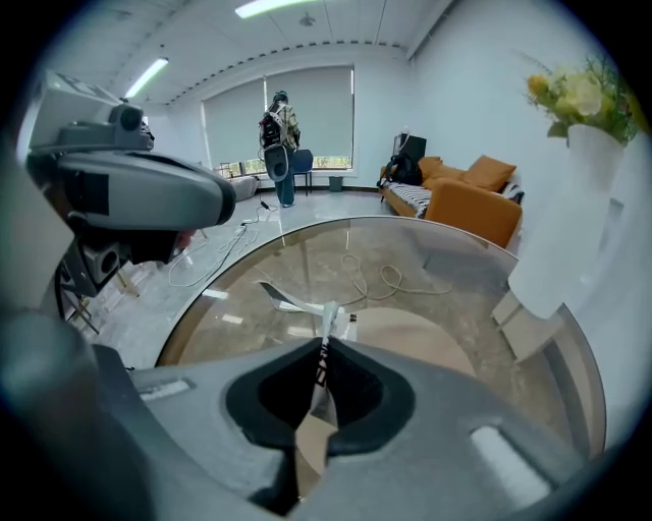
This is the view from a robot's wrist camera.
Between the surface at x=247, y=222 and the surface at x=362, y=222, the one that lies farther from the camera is the surface at x=247, y=222.
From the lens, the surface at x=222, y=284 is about 0.18 m away.
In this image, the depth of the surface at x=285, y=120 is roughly 1.77 m.
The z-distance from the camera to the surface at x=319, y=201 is 2.36 m.
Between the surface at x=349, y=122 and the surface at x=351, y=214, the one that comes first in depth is the surface at x=351, y=214.
